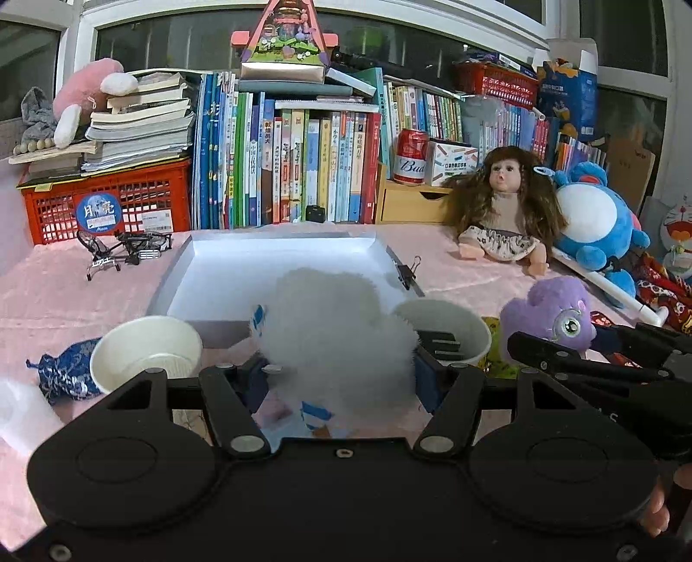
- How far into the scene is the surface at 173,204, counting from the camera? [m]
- roughly 0.510 m
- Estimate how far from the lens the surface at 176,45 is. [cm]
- roughly 61.2 cm
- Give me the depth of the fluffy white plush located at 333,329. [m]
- roughly 0.131 m
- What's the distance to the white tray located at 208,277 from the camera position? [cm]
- roughly 41.6 cm
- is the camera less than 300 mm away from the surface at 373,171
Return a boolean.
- false
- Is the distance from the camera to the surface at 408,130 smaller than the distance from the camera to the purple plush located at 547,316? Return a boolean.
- false
